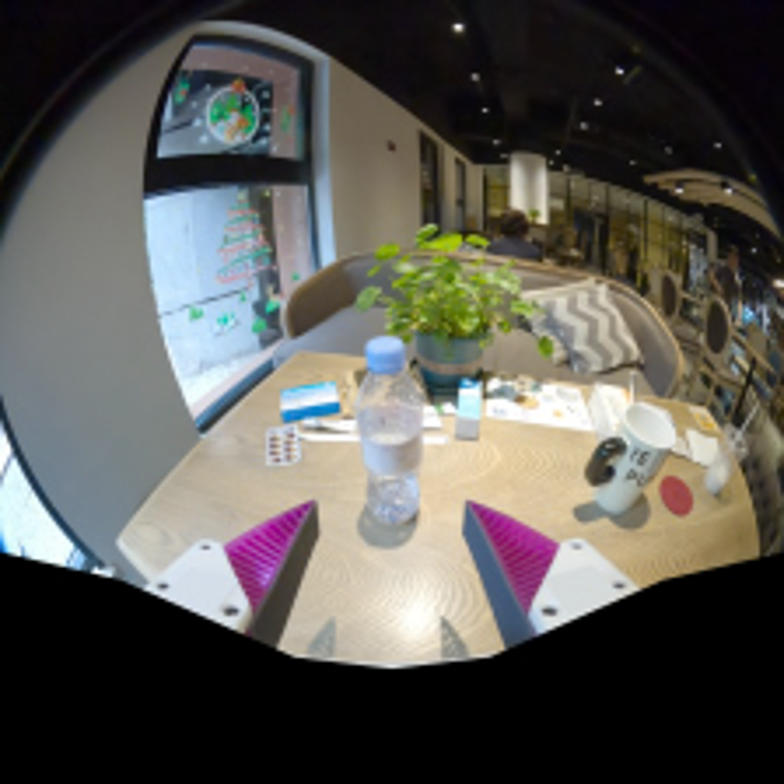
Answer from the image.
(1) In the picture, would the potted green plant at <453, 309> be moved right or left to get to the small card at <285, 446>?
(a) left
(b) right
Solution: (a) left
(2) Is the blue-and-white box at <323, 397> a place that the small bottle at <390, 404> reaches by moving closer to the camera or farther from the camera?
(a) farther
(b) closer
Solution: (a) farther
(3) Is the small bottle wider than what fits between fingers that open to 100 millimeters?
(a) No
(b) Yes
Solution: (a) No
(4) Which way across the photo must the potted green plant be dragged so that it reaches the blue-and-white box at <323, 397>? Pick right or left.
(a) right
(b) left
Solution: (b) left
(5) how far and which way, in camera directions (left/right, up/down, forward/back), is the blue cap at <386, 355> from the blue-and-white box at <323, 397>?
(a) right by 118 millimeters, down by 40 millimeters and back by 285 millimeters
(b) right by 118 millimeters, up by 40 millimeters and back by 285 millimeters
(c) left by 118 millimeters, up by 40 millimeters and back by 285 millimeters
(d) left by 118 millimeters, down by 40 millimeters and back by 285 millimeters
Solution: (b) right by 118 millimeters, up by 40 millimeters and back by 285 millimeters
